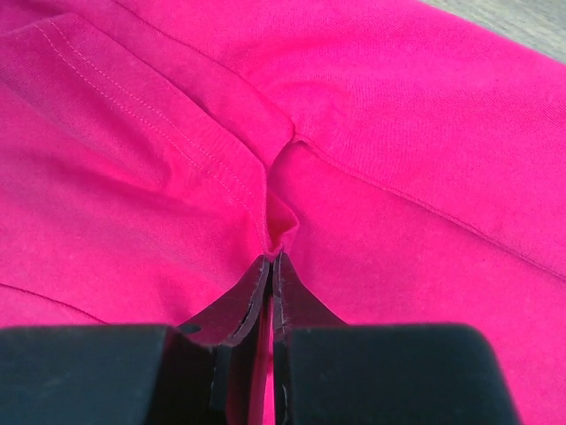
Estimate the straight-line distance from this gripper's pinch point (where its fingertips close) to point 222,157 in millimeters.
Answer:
52

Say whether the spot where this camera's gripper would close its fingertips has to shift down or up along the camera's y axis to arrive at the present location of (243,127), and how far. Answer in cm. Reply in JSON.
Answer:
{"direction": "up", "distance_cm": 5.9}

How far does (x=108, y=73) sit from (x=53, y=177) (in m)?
0.06

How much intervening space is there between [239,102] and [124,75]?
53mm

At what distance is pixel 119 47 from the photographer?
153 millimetres

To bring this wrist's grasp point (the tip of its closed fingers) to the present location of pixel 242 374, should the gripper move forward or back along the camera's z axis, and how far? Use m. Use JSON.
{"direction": "back", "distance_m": 0.097}

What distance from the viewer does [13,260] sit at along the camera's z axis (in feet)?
0.59

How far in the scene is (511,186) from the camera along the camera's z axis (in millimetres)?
163

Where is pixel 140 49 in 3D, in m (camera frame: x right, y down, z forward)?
(-0.065, -0.074, 0.155)

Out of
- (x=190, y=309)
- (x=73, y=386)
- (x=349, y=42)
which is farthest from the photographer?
(x=190, y=309)

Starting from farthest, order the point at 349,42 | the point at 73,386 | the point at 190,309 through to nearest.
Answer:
the point at 190,309 → the point at 349,42 → the point at 73,386

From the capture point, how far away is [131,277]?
0.591 ft

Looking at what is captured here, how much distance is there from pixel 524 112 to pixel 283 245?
124 mm

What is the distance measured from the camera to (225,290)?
0.17 m

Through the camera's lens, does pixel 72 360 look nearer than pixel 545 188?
Yes

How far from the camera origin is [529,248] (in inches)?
6.73

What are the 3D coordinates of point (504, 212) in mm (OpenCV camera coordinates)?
(106, -1, 167)

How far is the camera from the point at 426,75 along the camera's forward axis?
0.492ft

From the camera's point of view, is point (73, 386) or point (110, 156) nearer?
point (73, 386)

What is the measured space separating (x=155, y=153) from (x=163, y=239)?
0.04 meters

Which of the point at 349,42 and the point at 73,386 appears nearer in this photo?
the point at 73,386

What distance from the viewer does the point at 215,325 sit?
0.07 m

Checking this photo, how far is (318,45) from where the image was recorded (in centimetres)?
15.0

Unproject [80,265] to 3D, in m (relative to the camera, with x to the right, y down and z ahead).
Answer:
(-0.106, 0.026, 0.179)

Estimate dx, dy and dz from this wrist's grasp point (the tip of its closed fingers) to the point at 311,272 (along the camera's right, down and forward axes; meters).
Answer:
(0.019, 0.010, 0.028)

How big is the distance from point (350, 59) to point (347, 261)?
0.309ft

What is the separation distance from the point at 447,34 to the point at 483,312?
13.7cm
